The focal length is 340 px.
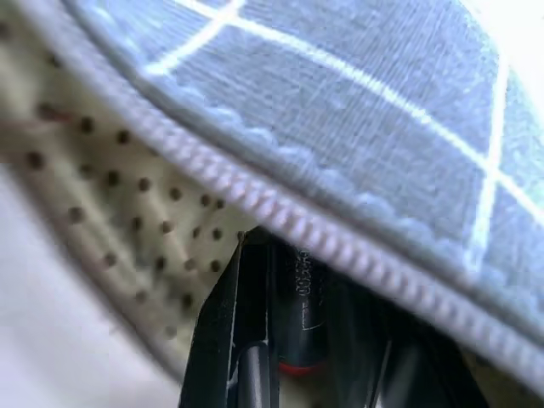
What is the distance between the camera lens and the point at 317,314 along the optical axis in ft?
0.25

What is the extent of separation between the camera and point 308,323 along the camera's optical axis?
0.08 metres

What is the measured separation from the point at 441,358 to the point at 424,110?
4.2cm

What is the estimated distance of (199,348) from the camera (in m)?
0.06

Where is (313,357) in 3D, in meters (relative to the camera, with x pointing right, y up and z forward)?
(0.011, -0.037, 0.079)

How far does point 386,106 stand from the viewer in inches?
2.26

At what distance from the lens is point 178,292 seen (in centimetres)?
8.6

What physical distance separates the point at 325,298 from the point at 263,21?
0.190ft

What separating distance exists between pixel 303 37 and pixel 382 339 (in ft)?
0.18

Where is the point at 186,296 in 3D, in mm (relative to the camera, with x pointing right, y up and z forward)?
(-21, -24, 87)

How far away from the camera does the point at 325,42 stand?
0.06 meters

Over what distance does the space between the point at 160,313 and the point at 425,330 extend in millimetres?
60

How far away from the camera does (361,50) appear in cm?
6.1

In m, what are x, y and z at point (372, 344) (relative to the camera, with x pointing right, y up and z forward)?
(0.019, -0.025, 0.060)

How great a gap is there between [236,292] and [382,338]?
0.03 m

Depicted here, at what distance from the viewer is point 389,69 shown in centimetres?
6.0

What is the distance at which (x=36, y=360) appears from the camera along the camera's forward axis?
103 mm
